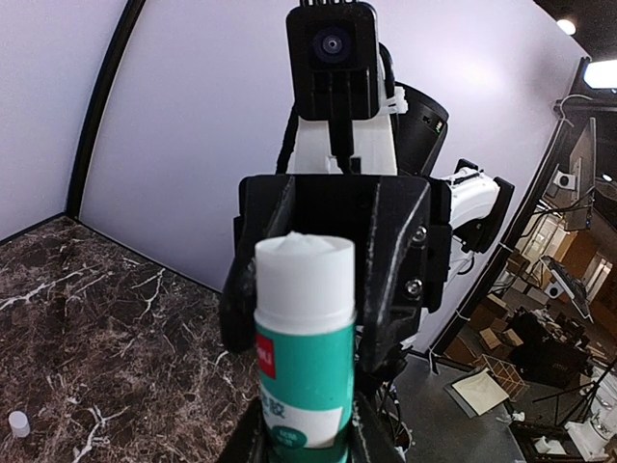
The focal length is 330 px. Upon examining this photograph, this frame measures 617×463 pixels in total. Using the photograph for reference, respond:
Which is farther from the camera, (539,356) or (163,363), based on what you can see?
(539,356)

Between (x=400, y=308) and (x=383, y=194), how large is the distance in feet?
0.148

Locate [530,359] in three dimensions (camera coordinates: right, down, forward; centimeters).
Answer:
(227.0, 124.4, 255.5)

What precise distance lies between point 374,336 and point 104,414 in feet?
1.376

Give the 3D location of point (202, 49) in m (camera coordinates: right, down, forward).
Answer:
(-0.205, -0.385, 0.604)

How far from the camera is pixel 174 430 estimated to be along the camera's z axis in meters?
0.355

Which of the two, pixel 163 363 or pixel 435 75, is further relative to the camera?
pixel 435 75

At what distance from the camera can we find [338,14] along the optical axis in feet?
0.355

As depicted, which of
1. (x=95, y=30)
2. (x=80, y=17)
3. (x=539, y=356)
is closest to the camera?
(x=80, y=17)

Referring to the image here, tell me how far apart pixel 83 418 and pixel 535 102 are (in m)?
0.996

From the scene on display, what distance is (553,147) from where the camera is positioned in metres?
0.597

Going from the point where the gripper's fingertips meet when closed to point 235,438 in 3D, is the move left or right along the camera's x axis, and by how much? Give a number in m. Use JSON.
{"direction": "left", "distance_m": 0.018}

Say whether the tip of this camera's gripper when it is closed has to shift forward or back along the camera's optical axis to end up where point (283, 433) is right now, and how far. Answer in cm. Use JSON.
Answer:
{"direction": "back", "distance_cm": 2.3}

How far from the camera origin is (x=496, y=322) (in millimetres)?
3121

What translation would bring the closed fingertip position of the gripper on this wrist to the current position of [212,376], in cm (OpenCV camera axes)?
(-14.1, 17.1, 38.3)

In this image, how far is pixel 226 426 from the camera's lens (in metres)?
0.400

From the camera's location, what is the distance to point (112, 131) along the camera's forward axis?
669mm

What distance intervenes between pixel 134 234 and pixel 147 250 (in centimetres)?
5.1

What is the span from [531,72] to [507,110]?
120 millimetres

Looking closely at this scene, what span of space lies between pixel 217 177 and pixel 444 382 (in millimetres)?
730

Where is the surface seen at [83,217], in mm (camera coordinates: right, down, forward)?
(-569, -41, 740)

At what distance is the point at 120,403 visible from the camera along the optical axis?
351 mm

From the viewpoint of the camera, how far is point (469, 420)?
0.604 m

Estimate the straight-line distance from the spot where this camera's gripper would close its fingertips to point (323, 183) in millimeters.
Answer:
88

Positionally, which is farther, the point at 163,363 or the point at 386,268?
the point at 163,363

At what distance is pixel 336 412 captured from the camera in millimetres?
70

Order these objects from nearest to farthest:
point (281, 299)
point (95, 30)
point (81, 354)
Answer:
point (281, 299) → point (81, 354) → point (95, 30)
